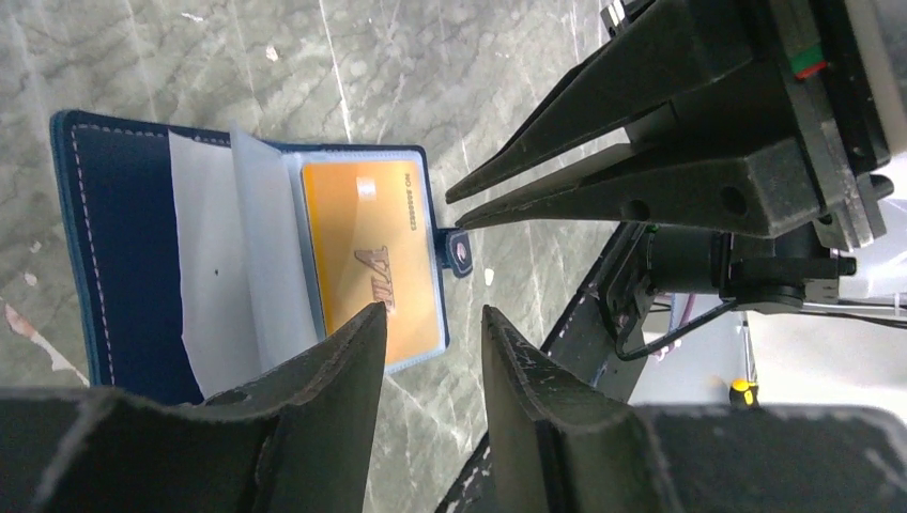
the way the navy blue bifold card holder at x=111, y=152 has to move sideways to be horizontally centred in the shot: right.
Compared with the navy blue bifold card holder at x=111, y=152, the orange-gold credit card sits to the right in the photo.
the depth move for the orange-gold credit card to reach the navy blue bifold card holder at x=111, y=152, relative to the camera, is closer
